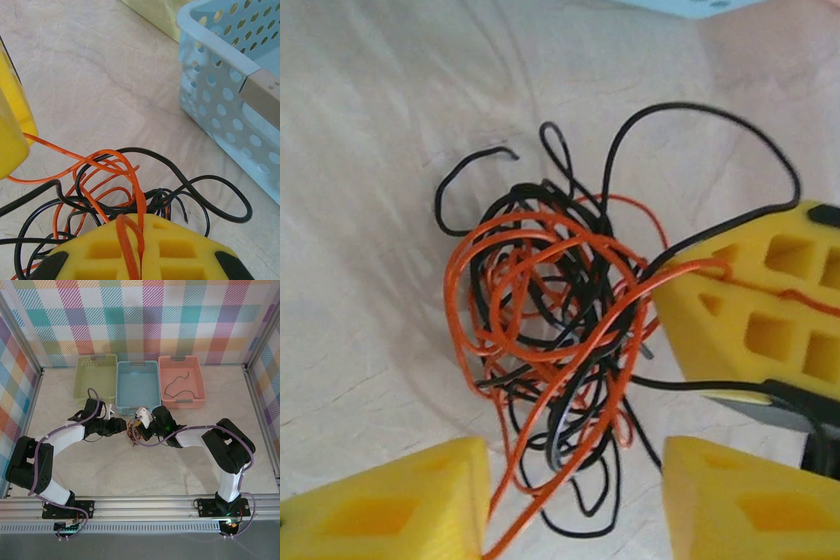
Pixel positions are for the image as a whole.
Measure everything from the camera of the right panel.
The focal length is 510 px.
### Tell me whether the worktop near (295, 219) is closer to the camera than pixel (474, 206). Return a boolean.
True

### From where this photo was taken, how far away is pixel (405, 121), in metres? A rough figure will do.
0.15 m

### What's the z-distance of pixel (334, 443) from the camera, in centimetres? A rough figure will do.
14 cm

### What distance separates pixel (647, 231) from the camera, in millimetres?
218 mm

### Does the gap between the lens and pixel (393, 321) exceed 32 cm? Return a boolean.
False

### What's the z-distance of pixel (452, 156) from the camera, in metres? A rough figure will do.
0.16 m

